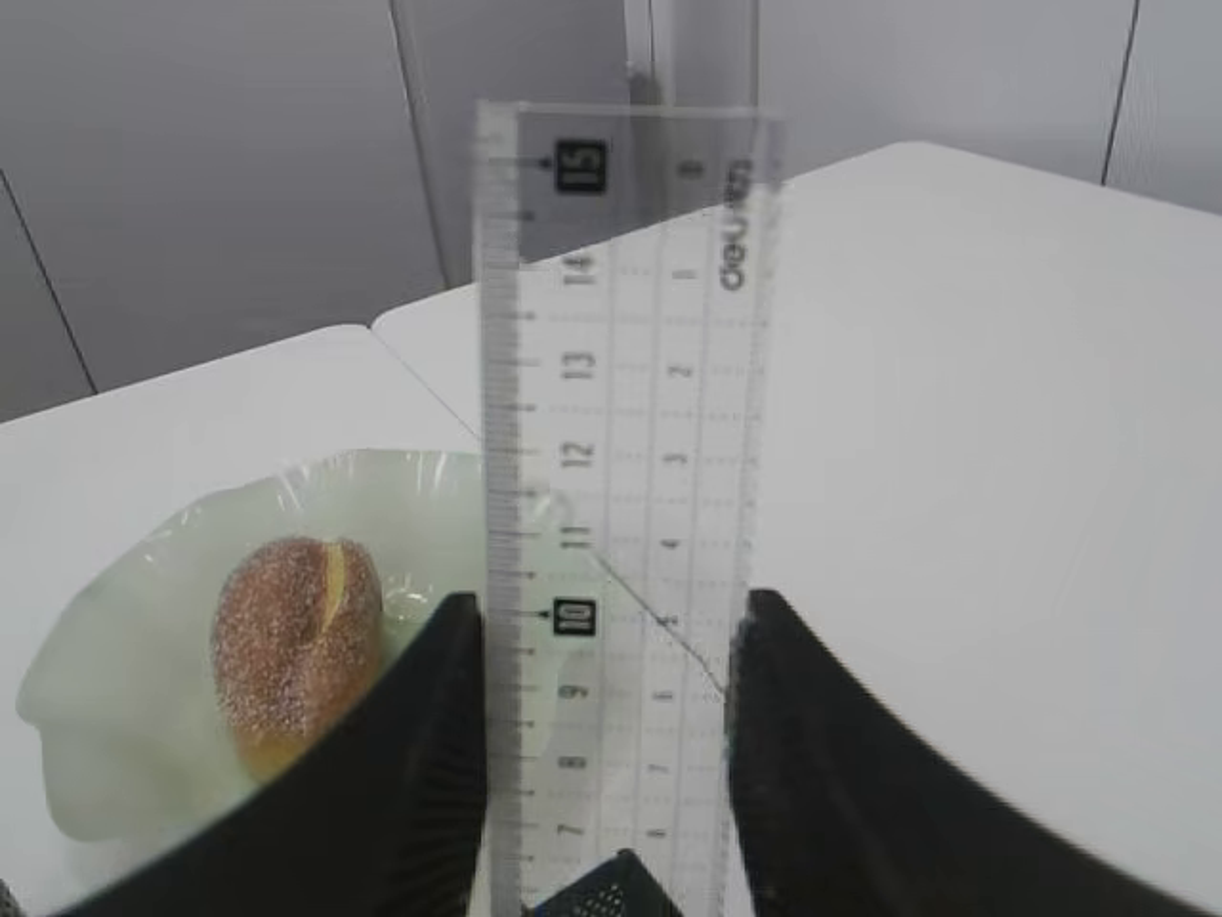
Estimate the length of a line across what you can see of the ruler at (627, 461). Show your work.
Actual span ≈ 9.1 cm
Opposite edges: (627, 109), (627, 847)
Span in the image = 847 - 109 = 738 px
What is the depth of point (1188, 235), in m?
0.73
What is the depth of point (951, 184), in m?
0.88
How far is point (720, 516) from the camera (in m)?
0.11
